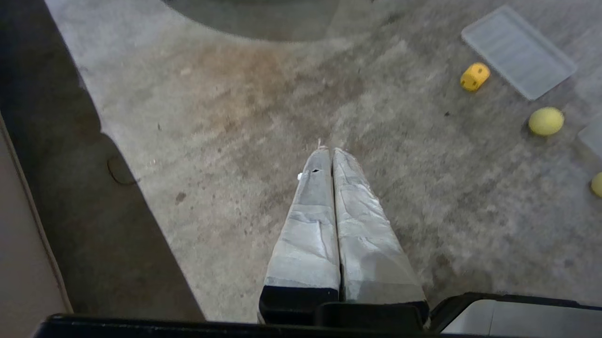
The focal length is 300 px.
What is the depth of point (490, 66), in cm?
82.2
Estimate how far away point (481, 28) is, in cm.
86.2
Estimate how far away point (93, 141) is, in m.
0.740
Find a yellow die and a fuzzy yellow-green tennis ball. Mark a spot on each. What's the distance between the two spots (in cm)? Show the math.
Yellow die: pixel (475, 75), depth ≈ 75.4 cm
Fuzzy yellow-green tennis ball: pixel (546, 121), depth ≈ 70.9 cm
Gap across the image ≈ 18.7 cm
Depth gap = 75.4 - 70.9 = 4.5 cm
Straight-line distance = √(gap across the image² + depth gap²) = √(18.7² + 4.5²) = 19.2 cm
